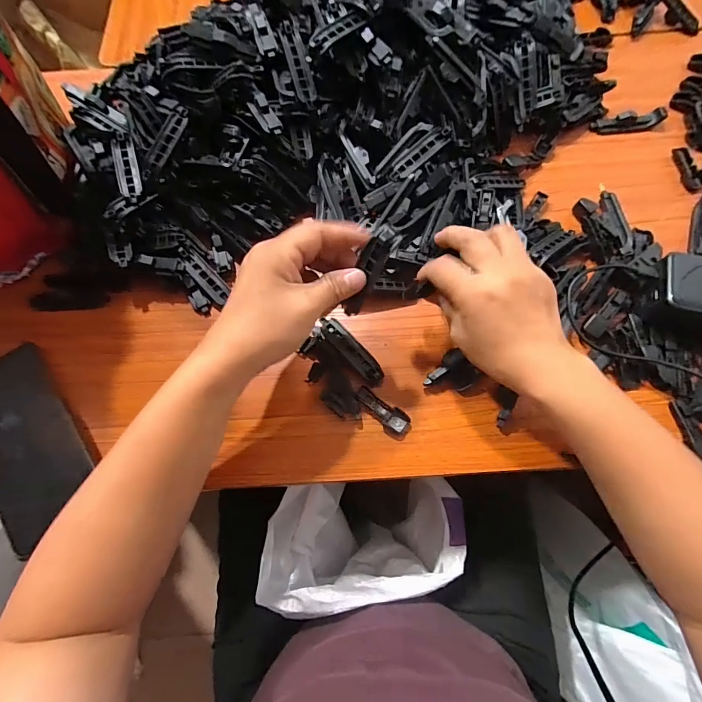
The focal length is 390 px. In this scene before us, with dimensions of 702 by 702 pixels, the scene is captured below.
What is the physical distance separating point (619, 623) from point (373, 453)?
1.681 feet

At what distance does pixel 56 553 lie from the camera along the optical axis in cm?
22.4

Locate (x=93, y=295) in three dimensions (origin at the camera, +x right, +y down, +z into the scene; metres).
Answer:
(-0.249, -0.054, 0.374)

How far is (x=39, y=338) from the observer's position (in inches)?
14.30

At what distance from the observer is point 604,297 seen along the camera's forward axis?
1.143ft

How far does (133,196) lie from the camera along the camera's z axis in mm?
341

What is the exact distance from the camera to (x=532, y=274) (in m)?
0.264

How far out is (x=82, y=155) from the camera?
0.373 m

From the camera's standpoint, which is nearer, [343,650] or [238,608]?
[343,650]

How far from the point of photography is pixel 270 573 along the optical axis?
40.3cm

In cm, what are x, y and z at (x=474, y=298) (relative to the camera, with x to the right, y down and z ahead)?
(8.1, -3.4, 25.2)

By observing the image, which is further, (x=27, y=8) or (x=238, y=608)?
(x=27, y=8)

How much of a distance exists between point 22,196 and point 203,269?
15.9cm

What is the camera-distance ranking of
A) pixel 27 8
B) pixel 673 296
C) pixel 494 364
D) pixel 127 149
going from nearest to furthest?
pixel 494 364
pixel 673 296
pixel 127 149
pixel 27 8

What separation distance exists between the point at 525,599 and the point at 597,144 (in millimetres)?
516

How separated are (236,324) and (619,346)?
312 millimetres

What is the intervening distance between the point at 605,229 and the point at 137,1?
660 millimetres

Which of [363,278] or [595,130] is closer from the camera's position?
[363,278]

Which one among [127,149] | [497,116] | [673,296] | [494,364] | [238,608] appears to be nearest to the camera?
[494,364]

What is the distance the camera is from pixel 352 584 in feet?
1.289

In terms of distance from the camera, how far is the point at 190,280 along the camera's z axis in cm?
36.0

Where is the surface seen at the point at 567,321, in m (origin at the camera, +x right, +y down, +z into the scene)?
(0.189, -0.026, 0.338)

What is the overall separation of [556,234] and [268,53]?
0.311m
